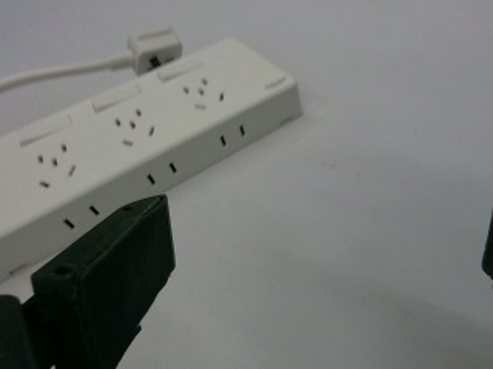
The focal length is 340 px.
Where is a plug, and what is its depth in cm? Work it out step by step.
Pixel: (154, 45)
Edges: (133, 56), (181, 43)
Apparent span = sqrt((181 - 133)**2 + (56 - 43)**2) = 50 px
True span ~ 3.5 cm
Depth = focal length * true span / apparent span = 340 * 3.5 / 50 = 23.8 cm
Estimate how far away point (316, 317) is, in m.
0.13
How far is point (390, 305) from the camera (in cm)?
13.1
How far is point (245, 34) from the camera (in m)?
0.30
